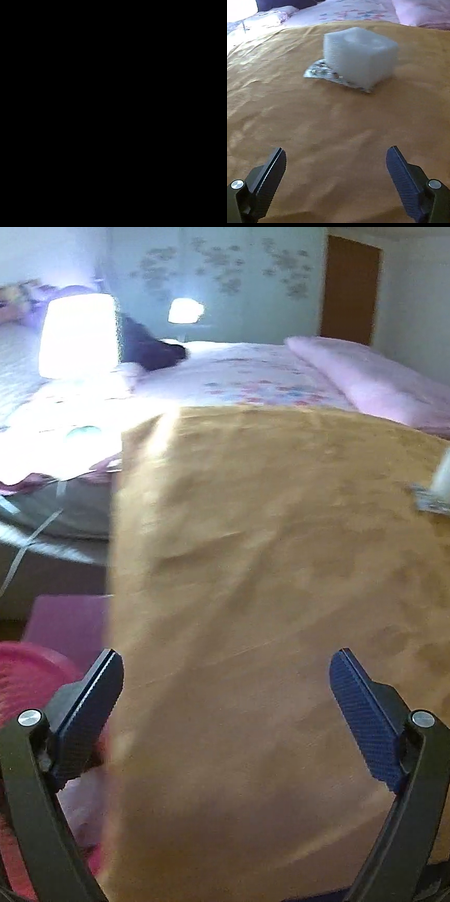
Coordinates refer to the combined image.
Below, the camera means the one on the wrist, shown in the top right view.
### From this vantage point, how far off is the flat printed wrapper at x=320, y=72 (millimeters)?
222 millimeters

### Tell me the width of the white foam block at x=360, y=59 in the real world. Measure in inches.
3.6 inches

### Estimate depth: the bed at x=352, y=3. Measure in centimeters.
120.8 centimeters

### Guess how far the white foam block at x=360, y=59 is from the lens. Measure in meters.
0.176 meters

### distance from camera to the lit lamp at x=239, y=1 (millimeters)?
575 millimeters

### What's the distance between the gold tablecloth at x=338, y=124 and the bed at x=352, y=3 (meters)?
1.341 meters

